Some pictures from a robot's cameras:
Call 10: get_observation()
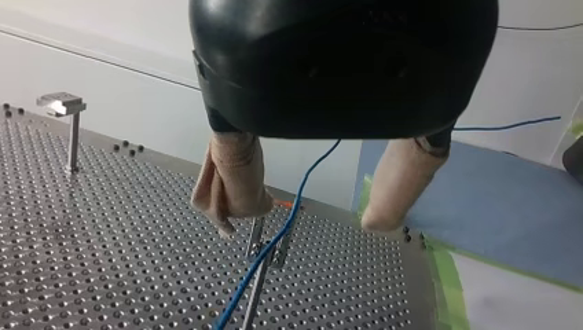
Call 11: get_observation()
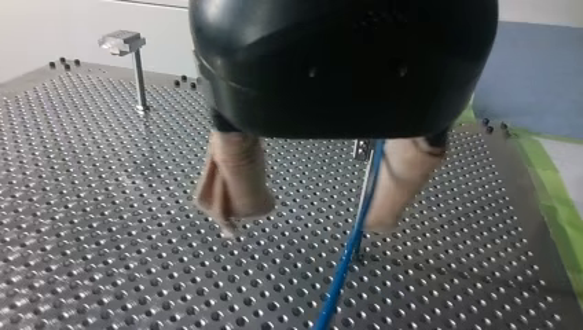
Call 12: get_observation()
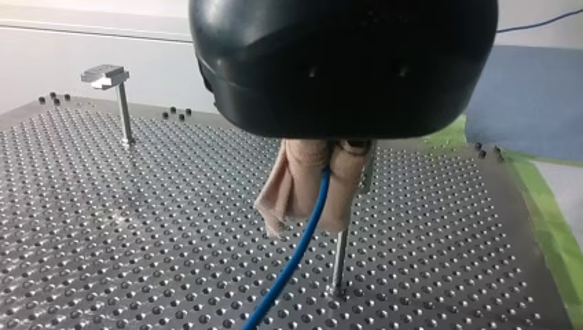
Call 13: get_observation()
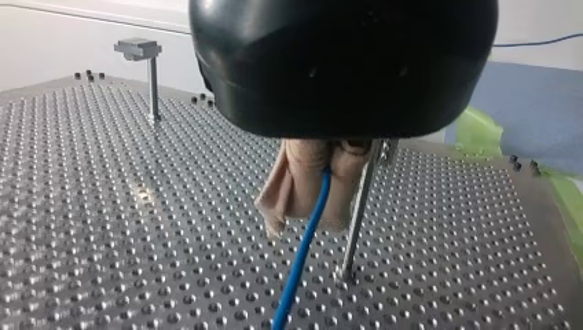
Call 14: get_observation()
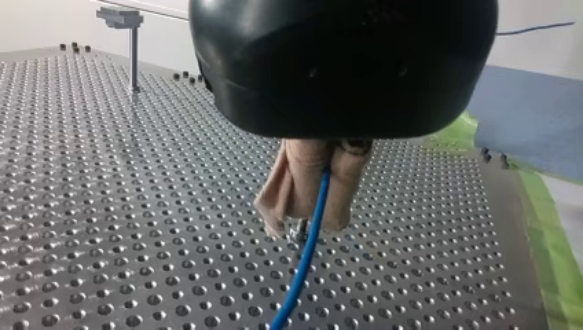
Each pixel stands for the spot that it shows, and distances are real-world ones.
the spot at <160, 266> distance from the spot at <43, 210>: 112mm
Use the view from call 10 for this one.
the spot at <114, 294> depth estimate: 419mm
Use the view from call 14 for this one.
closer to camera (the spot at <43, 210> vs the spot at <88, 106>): the spot at <43, 210>
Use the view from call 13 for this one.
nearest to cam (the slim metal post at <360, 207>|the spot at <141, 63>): the slim metal post at <360, 207>
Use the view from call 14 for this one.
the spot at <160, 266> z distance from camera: 293mm
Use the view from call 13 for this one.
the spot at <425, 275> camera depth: 359mm
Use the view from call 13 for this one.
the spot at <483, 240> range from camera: 424mm
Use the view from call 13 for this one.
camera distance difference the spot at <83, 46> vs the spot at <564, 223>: 823mm
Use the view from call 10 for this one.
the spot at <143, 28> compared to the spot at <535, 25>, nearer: the spot at <535, 25>
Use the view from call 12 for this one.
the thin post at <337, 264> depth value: 358mm
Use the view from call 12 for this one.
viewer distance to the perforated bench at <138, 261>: 394mm
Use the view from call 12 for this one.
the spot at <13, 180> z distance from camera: 513mm
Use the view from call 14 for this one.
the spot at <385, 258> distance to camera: 348mm
